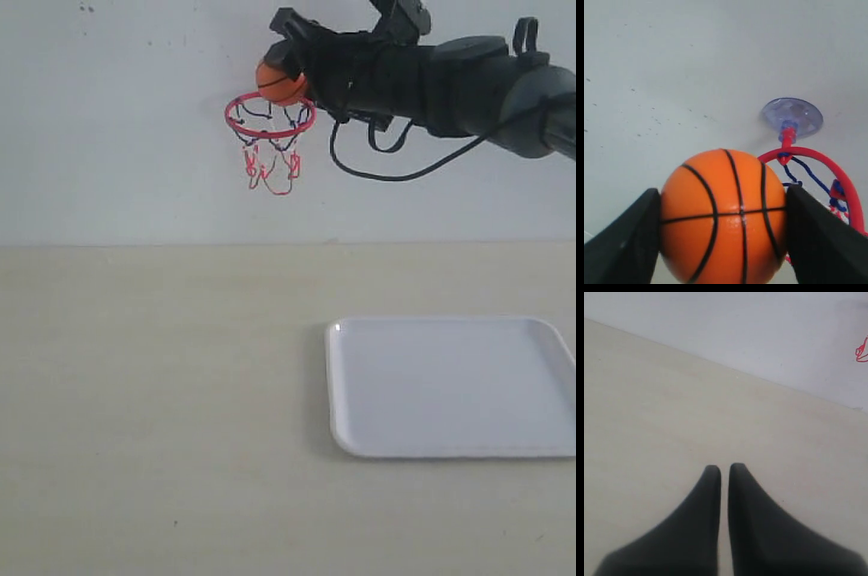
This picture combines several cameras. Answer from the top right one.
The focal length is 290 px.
### Please tell me the depth of the ball at pixel 722,216 as seen from the camera. Reply in plain English.
9.7 centimetres from the camera.

### Find the distance between the spot at pixel 617,166 and the camera. Reply in plain English.
It's 34.1 centimetres away.

### How much larger is the depth of the spot at pixel 605,81 than that of the spot at pixel 704,259? Reply in plain English.
12.6 centimetres, approximately.

